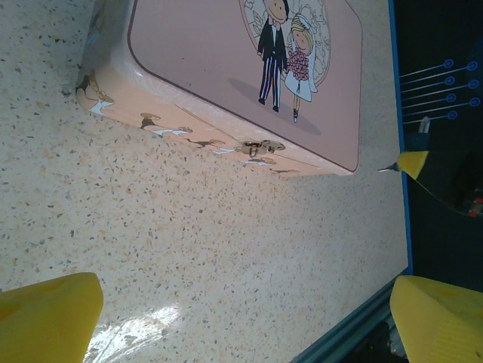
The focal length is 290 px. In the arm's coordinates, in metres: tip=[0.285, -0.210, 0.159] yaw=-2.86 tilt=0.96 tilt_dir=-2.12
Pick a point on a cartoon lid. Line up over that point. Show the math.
Cartoon lid: at (275, 62)
Where the gripper would land: (88, 248)
Gap right in the image ≈ 0.089 m
Gap up in the image ≈ 0.131 m
Image right, in the arm's axes = (cos(yaw), sin(yaw)) = (cos(-2.86), sin(-2.86)) = (-0.961, -0.278)
Image up, in the arm's axes = (-sin(yaw), cos(yaw)) = (0.278, -0.961)
Move = gap right × image right + gap up × image up = 0.089 × (-0.961, -0.278) + 0.131 × (0.278, -0.961) = (-0.049, -0.151) m
New position = tip + move = (0.285, -0.210) + (-0.049, -0.151) = (0.236, -0.361) m
Length of the move = √((-0.049)² + (-0.151)²) = 0.159 m
Already lined up (within 0.02 m)? 0.159 ≥ 0.02, so no
